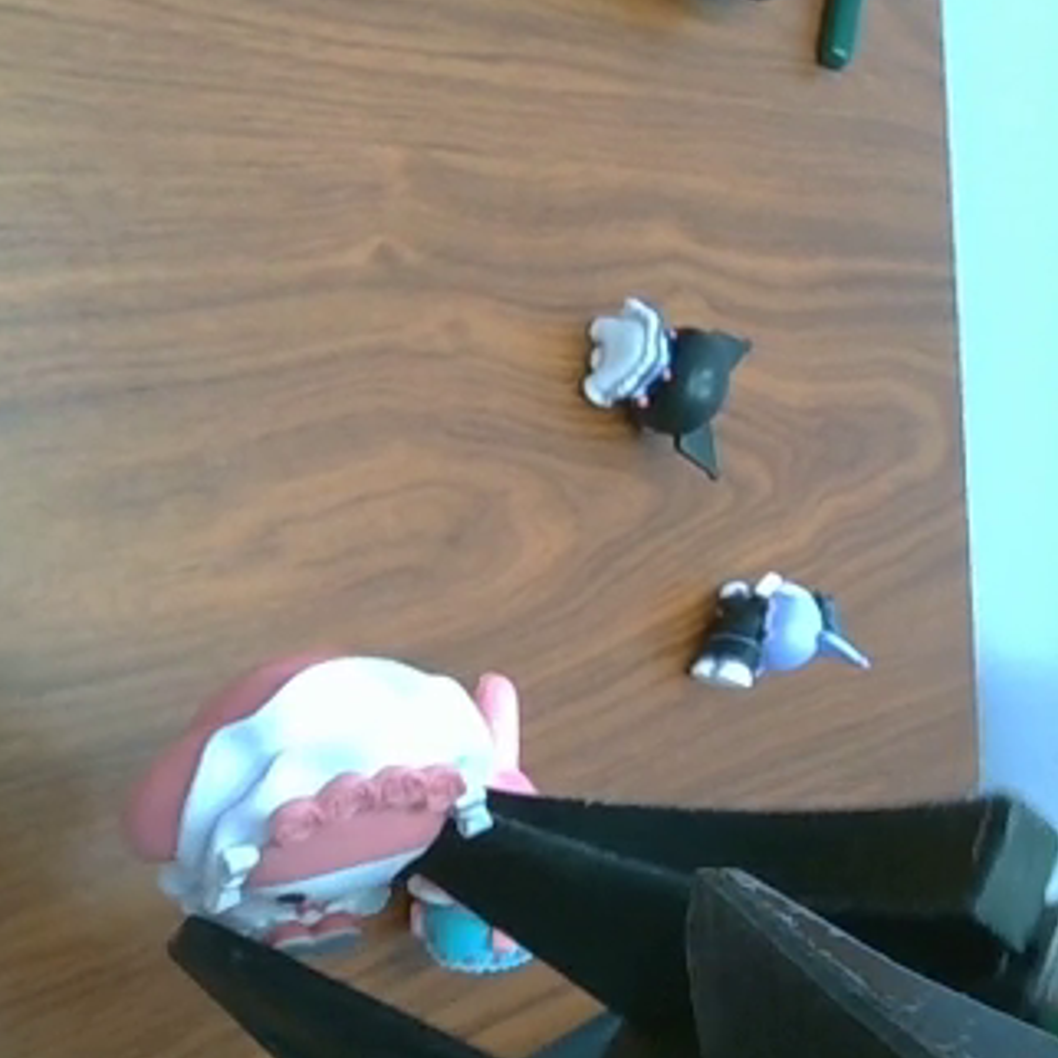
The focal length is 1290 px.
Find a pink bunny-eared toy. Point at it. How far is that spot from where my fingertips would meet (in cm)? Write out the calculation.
Where the fingertips would meet: at (311, 899), depth ≈ 14.8 cm
Pink bunny-eared toy: at (313, 777), depth ≈ 17.9 cm
Ahead = object depth − fingertip depth = 17.9 − 14.8 = 3.1 cm
Right of the fingertips ≈ -0.1 cm
Down from the fingertips ≈ -1.2 cm
Straight-line distance = √(ahead² + right² + down²) = √(3.1² + (-0.1)² + (-1.2)²) = 3.3 cm
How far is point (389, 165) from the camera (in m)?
0.365
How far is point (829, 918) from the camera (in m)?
0.179
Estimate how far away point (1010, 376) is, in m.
0.683
